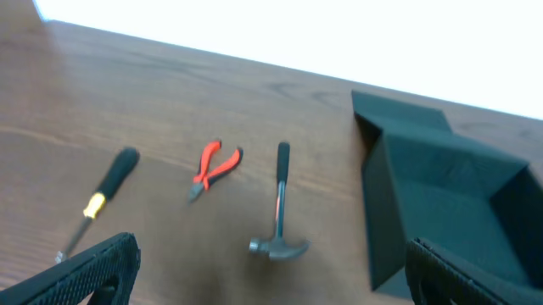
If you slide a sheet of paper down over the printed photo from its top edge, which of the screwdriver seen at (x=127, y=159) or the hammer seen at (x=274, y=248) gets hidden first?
the screwdriver

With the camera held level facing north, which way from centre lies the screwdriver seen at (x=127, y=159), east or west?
west

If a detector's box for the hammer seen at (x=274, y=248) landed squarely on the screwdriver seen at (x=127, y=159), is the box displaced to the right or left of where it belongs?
left

